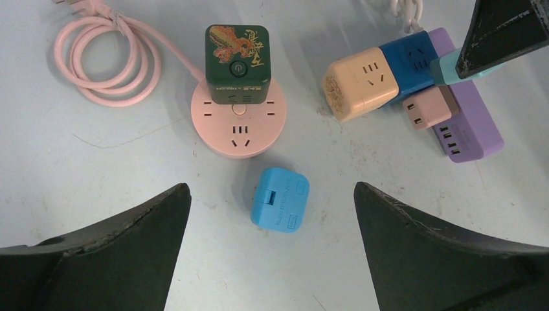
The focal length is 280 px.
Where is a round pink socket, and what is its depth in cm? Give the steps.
Location: (239, 129)
Opposite edges: (192, 118), (285, 119)
Size in pixels = sqrt((285 - 192)^2 + (119 - 118)^2) = 93 px
Physical size ≈ 9.7 cm
Depth = focal length * physical size / size in pixels = 280 * 9.7 / 93 = 29.2 cm
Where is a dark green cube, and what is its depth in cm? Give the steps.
Location: (237, 42)
Opposite edges: (238, 25), (238, 103)
Size in pixels = 103 - 25 = 78 px
Physical size ≈ 7.1 cm
Depth = focal length * physical size / size in pixels = 280 * 7.1 / 78 = 25.5 cm
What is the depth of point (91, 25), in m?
0.303
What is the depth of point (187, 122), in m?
0.314
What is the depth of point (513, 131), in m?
0.374
